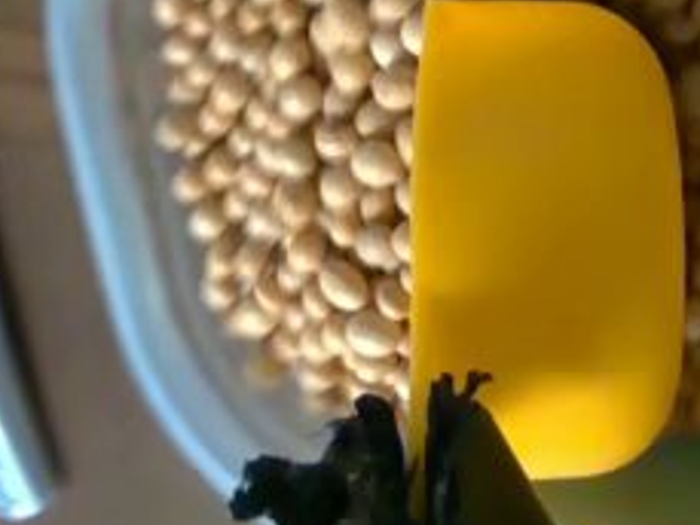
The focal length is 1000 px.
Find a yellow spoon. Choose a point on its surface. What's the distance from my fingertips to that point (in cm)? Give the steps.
Where the fingertips would meet: pixel (382, 499), depth ≈ 9.5 cm
Yellow spoon: pixel (548, 227), depth ≈ 11.3 cm
Ahead = object depth - fingertip depth = 11.3 - 9.5 = 1.8 cm
Right of the fingertips ≈ 1.9 cm
Down from the fingertips ≈ -2.4 cm
Straight-line distance = √(ahead² + right² + down²) = √(1.8² + 1.9² + (-2.4)²) = 3.6 cm
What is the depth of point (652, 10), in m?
0.12
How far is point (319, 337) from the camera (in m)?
0.16
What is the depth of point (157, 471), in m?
0.31
